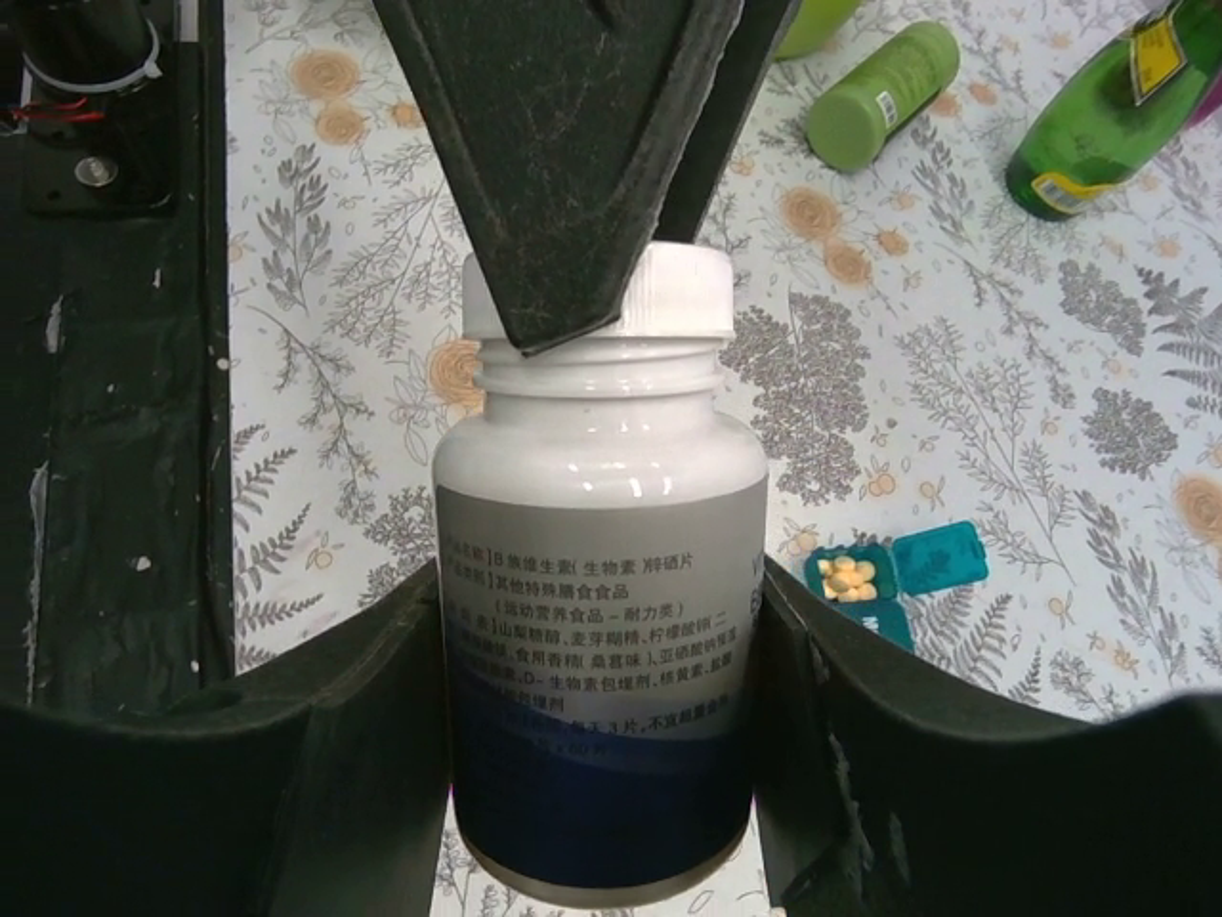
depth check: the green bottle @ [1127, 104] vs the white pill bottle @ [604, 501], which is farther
The green bottle.
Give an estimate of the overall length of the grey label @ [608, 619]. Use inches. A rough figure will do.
2 in.
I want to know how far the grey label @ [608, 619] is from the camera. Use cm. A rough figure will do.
10 cm.
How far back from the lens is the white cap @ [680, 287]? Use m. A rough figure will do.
0.10 m.
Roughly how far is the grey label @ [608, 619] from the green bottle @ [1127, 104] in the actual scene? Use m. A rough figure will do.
0.49 m.
